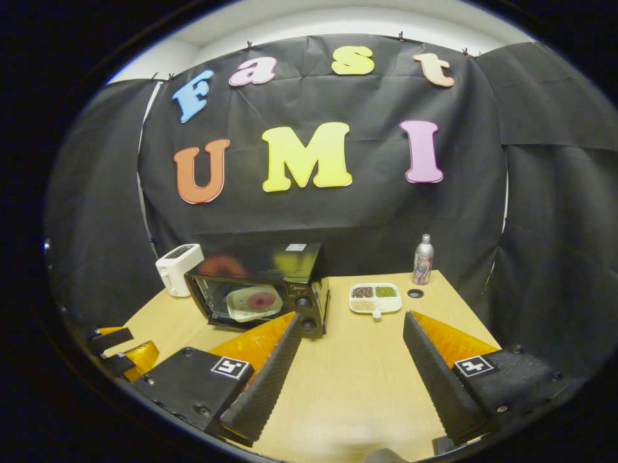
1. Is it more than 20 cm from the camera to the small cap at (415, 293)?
Yes
